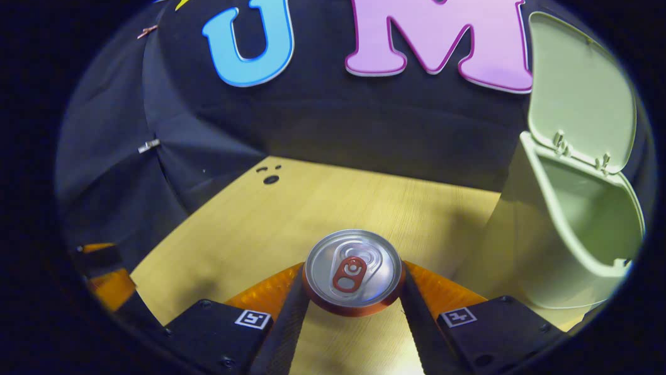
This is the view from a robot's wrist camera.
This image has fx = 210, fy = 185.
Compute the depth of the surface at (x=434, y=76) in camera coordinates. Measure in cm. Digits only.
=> 27.7
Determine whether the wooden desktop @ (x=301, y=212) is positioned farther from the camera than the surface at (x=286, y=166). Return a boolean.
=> False
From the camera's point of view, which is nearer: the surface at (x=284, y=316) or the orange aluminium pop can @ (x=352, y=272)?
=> surface at (x=284, y=316)
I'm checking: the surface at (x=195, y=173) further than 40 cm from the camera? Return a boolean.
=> True
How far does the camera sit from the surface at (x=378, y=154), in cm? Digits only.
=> 50.5
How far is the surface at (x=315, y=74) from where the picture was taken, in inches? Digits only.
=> 14.4
